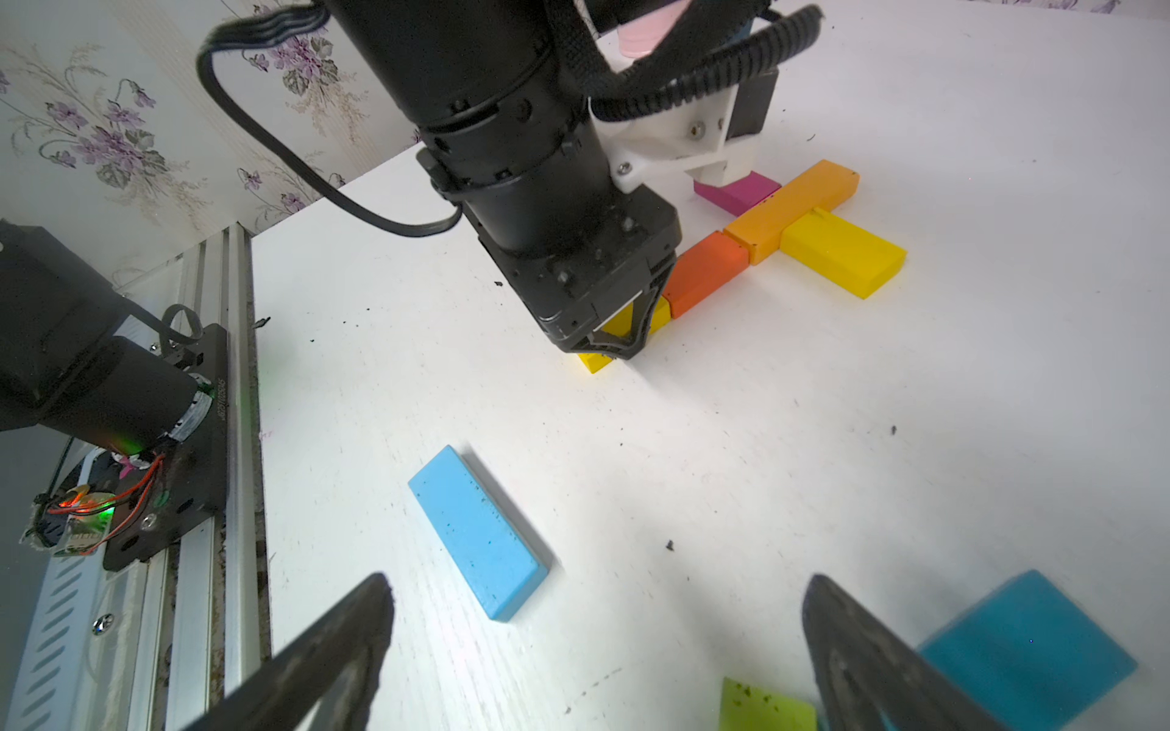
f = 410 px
Estimate the light blue block at [501, 569]'s real width, not how big it looks in the image. Tell me briefly. My estimate is 0.028 m.
Tell me the actual length of the light blue block at [501, 569]. Tell me briefly. Probably 0.086 m.
the depth at the light blue block at [501, 569]? Tell me briefly. Maybe 0.184 m.
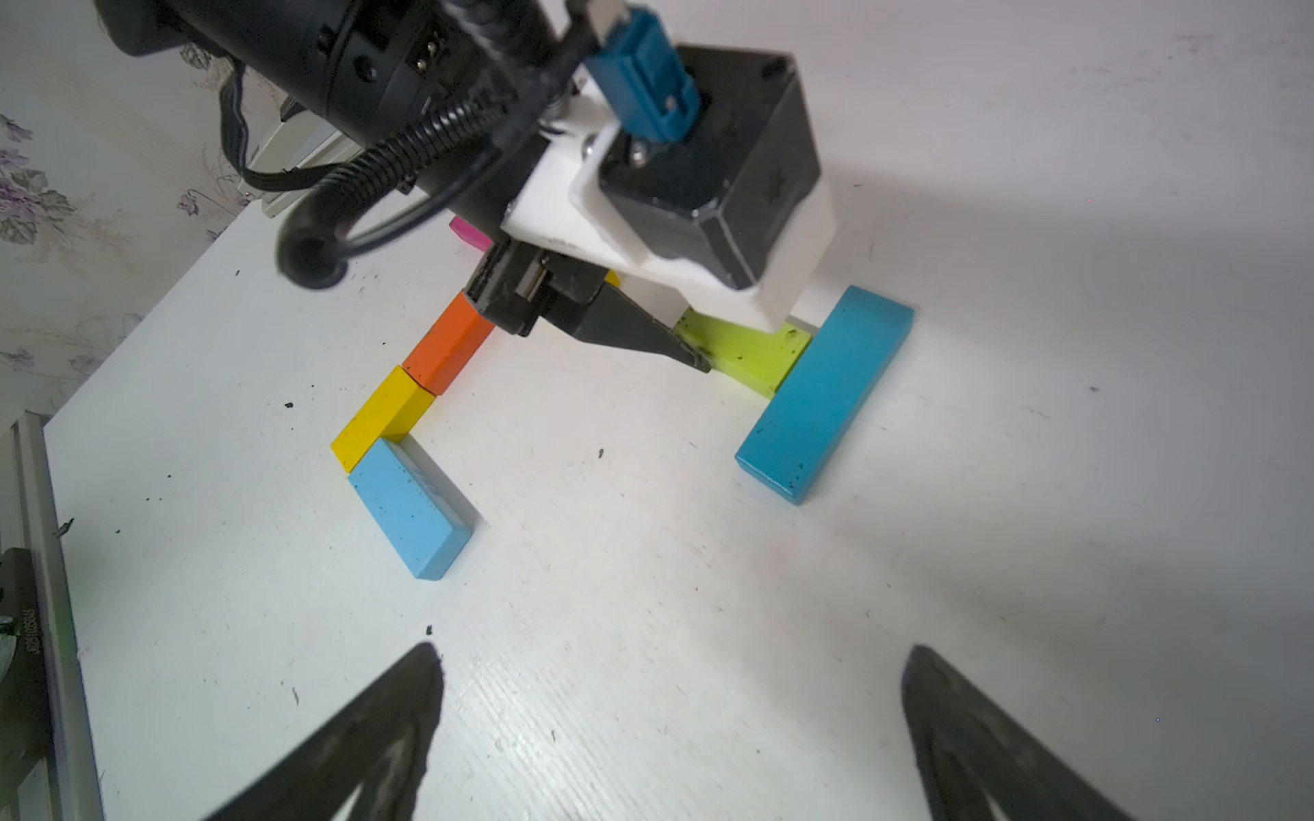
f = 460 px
Estimate the pale yellow block at [399, 403]'s real width, not how big it looks in the image. Tell me briefly. My estimate is 0.031 m.
the depth at the light blue block at [787, 449]? Tell me briefly. Maybe 0.185 m.
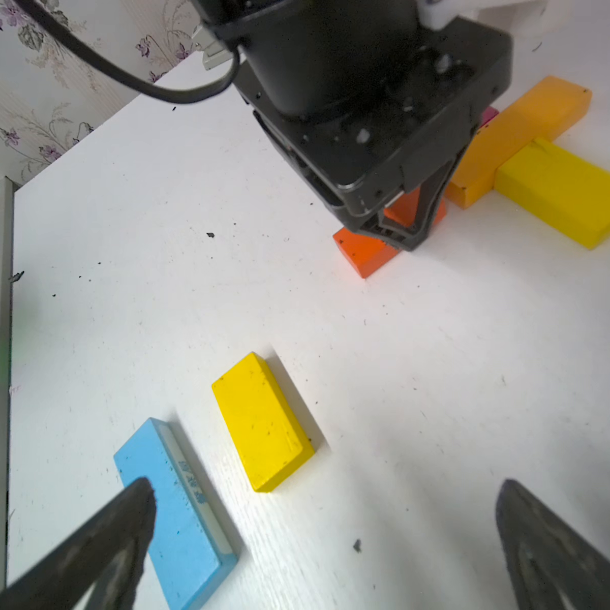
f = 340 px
Estimate the yellow block at [272, 441]'s real width, not how big it looks in the image. Tell me briefly. My estimate is 0.032 m.
the depth at the yellow block at [272, 441]? Tell me briefly. Maybe 0.164 m.
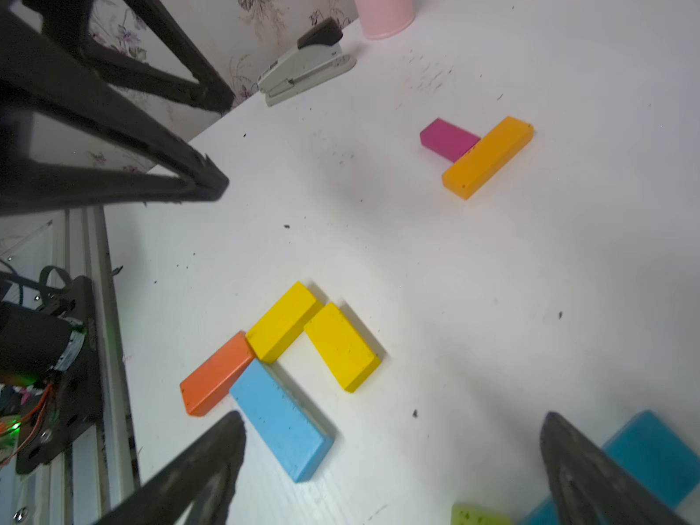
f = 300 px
the depth at the yellow block at [476, 167]? Tell me briefly. Maybe 0.268 m.
